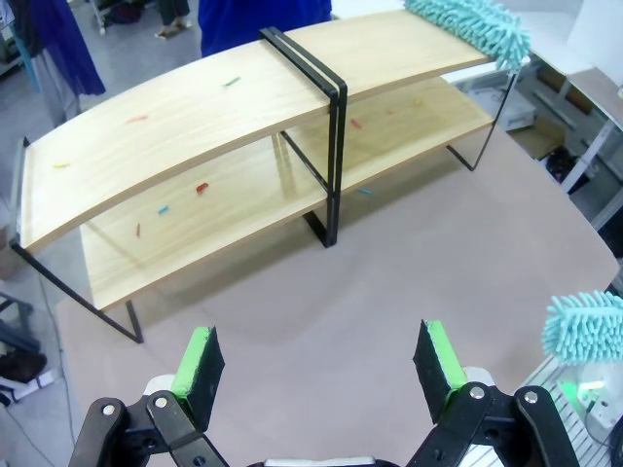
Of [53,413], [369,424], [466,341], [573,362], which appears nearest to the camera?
[573,362]

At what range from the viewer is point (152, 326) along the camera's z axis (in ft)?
1.977

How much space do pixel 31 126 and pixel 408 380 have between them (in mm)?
3144

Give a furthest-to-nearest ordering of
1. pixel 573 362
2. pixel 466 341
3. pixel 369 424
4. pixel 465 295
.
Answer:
pixel 465 295, pixel 466 341, pixel 369 424, pixel 573 362

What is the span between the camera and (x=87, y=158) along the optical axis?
1.185 feet

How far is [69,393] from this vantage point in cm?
118.0

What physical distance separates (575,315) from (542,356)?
0.251 m

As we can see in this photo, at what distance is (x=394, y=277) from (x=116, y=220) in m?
0.507

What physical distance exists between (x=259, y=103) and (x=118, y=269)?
0.325m

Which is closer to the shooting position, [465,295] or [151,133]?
[151,133]

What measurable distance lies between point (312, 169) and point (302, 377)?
0.344 m

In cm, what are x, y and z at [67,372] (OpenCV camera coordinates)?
(-108.0, 59.0, 122.4)

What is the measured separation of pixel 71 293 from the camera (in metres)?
0.391

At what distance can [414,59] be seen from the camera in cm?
44.3

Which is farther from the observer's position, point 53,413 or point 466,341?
point 53,413

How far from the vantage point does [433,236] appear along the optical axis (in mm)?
690

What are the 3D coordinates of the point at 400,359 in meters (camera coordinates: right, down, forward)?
(0.153, 0.208, 0.573)

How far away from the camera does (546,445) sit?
64mm

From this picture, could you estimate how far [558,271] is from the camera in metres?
0.644

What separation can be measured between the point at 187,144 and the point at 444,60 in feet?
1.228

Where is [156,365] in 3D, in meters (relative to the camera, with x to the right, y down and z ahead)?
(-0.279, 0.227, 0.566)

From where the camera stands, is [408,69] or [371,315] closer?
[408,69]

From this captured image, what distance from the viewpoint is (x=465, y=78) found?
0.993 metres
